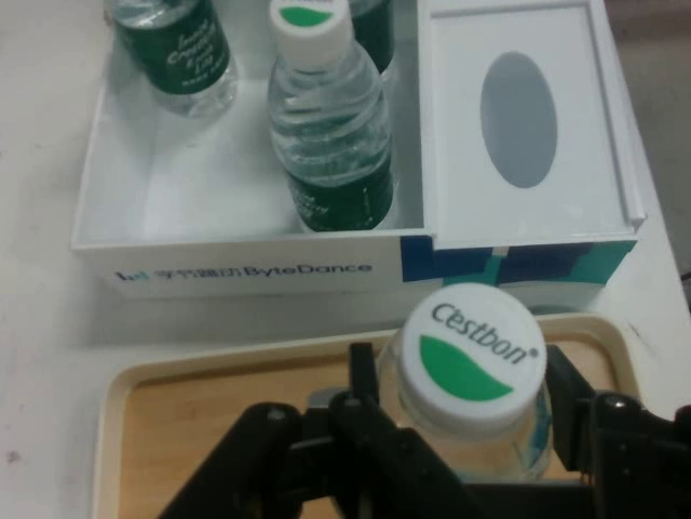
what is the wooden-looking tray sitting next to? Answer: it's next to a white box with a company logo on its side.
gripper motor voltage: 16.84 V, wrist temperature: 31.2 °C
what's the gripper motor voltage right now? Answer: 16.84 V
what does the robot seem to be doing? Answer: it seems to be moving a bottle between the tray and the box.
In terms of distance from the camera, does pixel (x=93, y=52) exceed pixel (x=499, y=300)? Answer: yes
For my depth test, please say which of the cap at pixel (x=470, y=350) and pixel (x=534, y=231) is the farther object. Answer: pixel (x=534, y=231)
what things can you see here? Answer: there are some clear plastic bottles, a white box, a wooden-looking tray and a black gripper on a white table.
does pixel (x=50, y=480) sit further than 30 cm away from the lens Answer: yes
